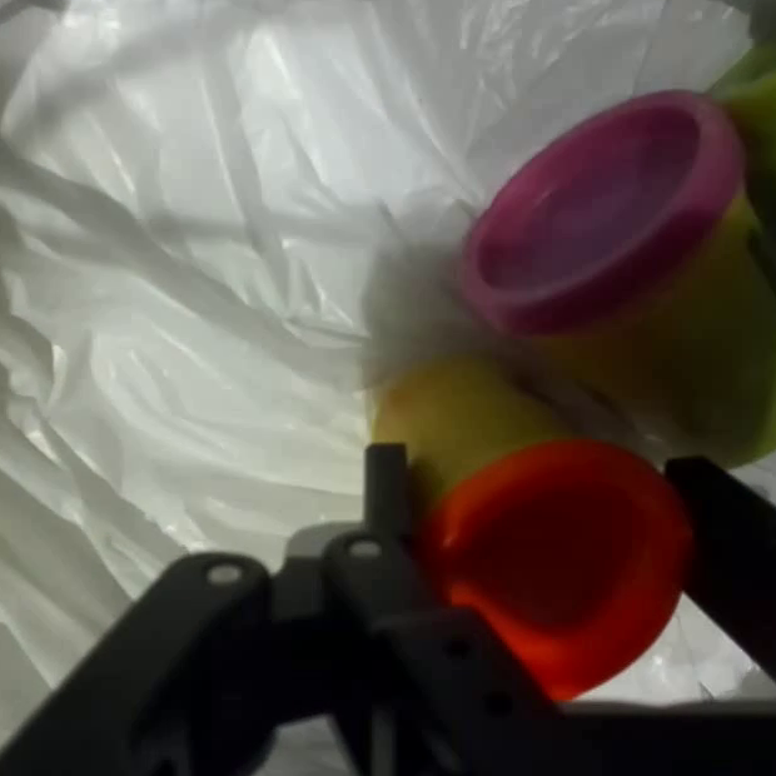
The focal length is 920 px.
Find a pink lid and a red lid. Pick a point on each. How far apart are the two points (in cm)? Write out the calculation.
Pink lid: at (597, 220), depth ≈ 15.9 cm
Red lid: at (557, 540), depth ≈ 14.6 cm
Gap in the image plane ≈ 5.4 cm
Depth gap = 15.9 - 14.6 = 1.3 cm
Distance = sqrt(gap in the image plane^2 + depth gap^2) = sqrt(5.4^2 + 1.3^2) = 5.6 cm
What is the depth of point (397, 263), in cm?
18.4
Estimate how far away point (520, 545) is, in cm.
14.6
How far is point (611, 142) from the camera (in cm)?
16.4
